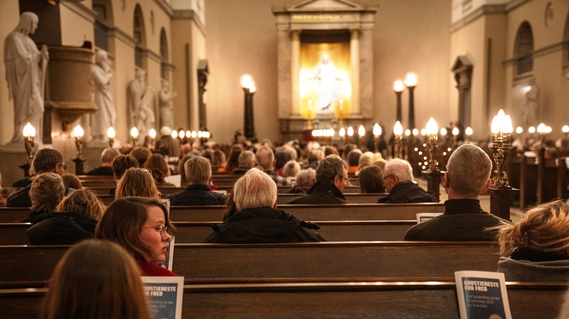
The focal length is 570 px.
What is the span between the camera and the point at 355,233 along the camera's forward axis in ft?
13.9

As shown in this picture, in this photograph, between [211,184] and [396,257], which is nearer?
[396,257]

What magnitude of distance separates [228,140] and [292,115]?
4.04m

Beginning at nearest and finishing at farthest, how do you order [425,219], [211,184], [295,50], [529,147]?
1. [425,219]
2. [211,184]
3. [529,147]
4. [295,50]

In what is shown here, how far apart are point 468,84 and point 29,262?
68.7 ft

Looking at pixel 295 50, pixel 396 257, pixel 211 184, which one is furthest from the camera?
pixel 295 50

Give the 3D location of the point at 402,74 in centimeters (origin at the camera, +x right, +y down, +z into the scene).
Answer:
(525, -381, 2522)

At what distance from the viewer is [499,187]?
14.3 feet

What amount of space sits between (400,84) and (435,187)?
955 cm

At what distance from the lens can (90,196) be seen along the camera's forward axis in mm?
3350

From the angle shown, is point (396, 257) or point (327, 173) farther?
point (327, 173)

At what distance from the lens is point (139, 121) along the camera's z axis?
53.3ft

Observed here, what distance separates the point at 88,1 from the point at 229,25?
1318 centimetres

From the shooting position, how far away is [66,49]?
34.1 ft

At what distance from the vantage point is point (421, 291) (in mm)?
2414

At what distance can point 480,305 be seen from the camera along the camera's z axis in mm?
2225

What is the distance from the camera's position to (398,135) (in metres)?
8.66

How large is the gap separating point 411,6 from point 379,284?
966 inches

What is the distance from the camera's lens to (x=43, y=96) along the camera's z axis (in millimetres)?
10062

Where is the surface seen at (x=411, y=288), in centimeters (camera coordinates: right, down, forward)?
(54, 55, 241)

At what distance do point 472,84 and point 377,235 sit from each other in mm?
19060

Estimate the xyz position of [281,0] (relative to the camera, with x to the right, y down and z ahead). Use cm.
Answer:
(-15, -709, 2527)

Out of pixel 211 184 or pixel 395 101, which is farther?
pixel 395 101
